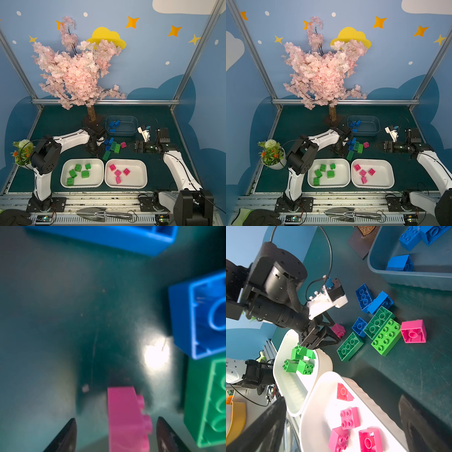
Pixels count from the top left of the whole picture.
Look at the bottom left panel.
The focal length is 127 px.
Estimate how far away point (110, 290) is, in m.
0.07
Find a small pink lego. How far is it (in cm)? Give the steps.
Location: (123, 417)
Opposite edges: (108, 420), (150, 418)
Apparent size = √((150 − 108)² + (420 − 418)²) = 42 px
Real size ≈ 2.5 cm
Distance from the camera = focal length × real size ÷ apparent size = 127 × 2.5 ÷ 42 = 7.6 cm
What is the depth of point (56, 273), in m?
0.06
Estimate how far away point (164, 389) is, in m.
0.10
